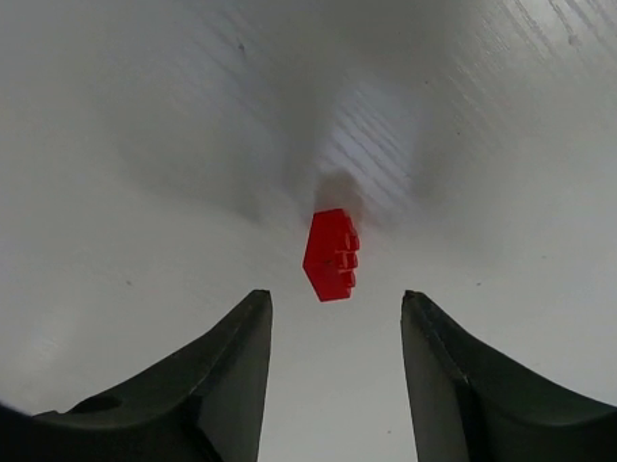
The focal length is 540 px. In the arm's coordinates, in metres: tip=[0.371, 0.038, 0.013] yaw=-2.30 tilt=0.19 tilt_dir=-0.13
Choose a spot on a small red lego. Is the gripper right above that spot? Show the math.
Small red lego: at (330, 263)
Spot straight below the gripper: (337, 281)
Offset right in the picture ~ -0.002 m
Offset up in the picture ~ 0.006 m
Picture right, in the arm's axes = (cos(yaw), sin(yaw)) = (cos(-2.30), sin(-2.30)) = (-0.666, -0.746)
Picture up, in the arm's axes = (-sin(yaw), cos(yaw)) = (0.746, -0.666)
Move = offset right * picture right + offset up * picture up = -0.002 * (-0.666, -0.746) + 0.006 * (0.746, -0.666) = (0.006, -0.003) m
Target = tip + move = (0.371, 0.038) + (0.006, -0.003) = (0.377, 0.035) m
Distance to move = sqrt(0.006**2 + (-0.003)**2) = 0.007 m
Lined up (within 0.02 m)? 0.007 < 0.02, so yes
